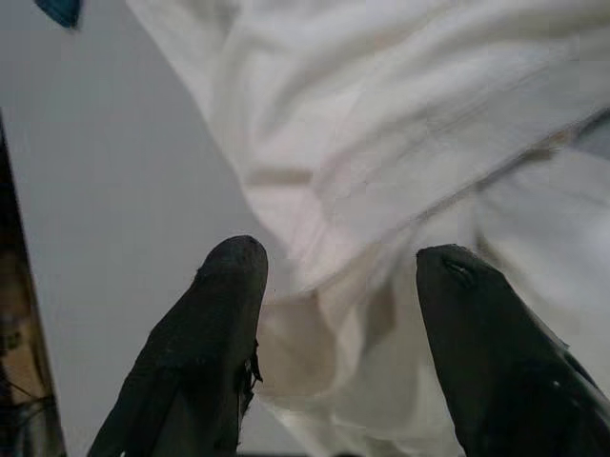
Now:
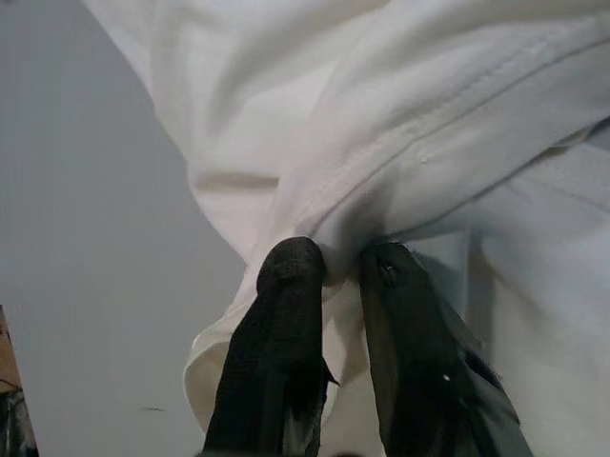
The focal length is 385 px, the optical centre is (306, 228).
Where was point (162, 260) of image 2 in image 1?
[199, 255]
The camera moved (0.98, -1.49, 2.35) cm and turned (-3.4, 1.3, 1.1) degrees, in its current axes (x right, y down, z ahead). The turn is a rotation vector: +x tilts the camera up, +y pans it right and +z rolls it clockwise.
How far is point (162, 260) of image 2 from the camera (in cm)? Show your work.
Same point in image 1: (199, 255)
Lens distortion: small
With the camera's turn undone = (199, 255) rotated by (3.4, -1.3, -1.1) degrees = (190, 234)
Disparity in x = 190 − 162 = 28 px
Pixels from centre = 190 − 306 = -116 px
Depth = (focal length × move right − pixels from centre × move ahead) / disparity = (385 × 0.98 − (-116) × 2.35) / 28 = (377.3 − (-272.6)) / 28 = 649.9 / 28 = 23.2 cm
